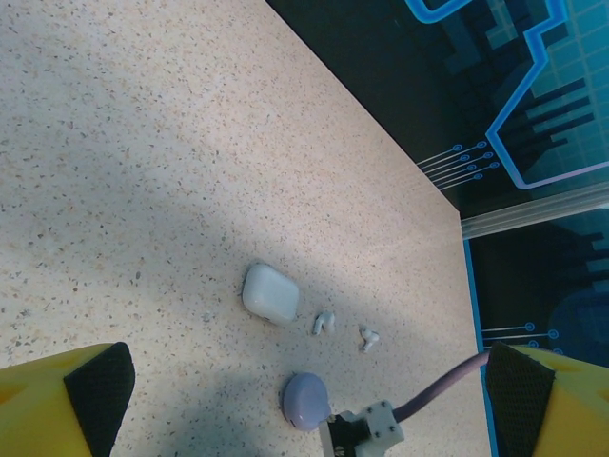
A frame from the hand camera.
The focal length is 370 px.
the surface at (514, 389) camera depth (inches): 3
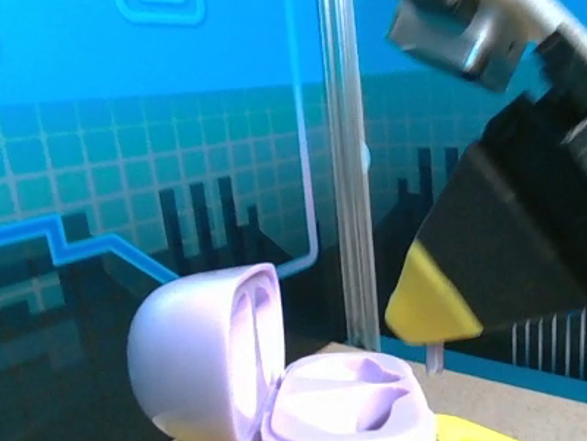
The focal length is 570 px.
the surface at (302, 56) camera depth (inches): 32
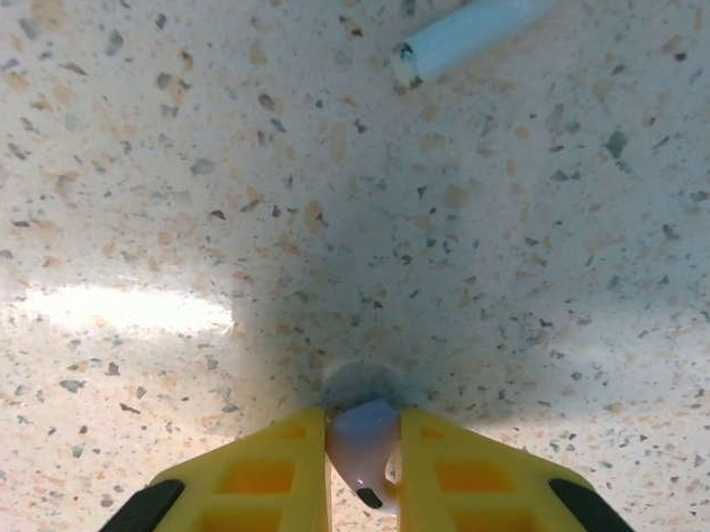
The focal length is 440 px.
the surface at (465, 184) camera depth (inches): 3
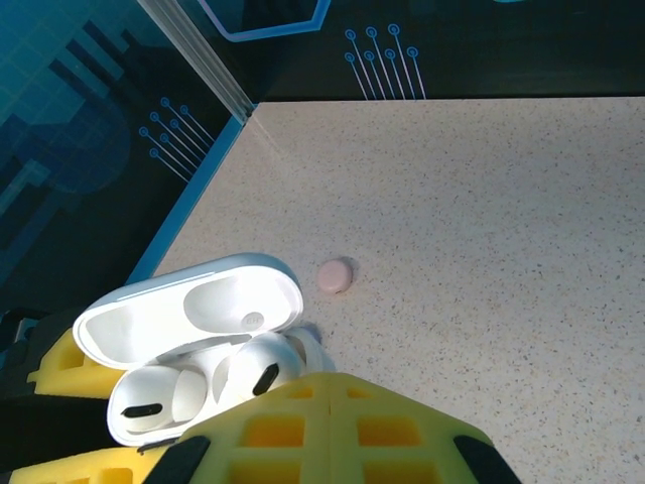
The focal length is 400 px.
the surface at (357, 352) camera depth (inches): 19
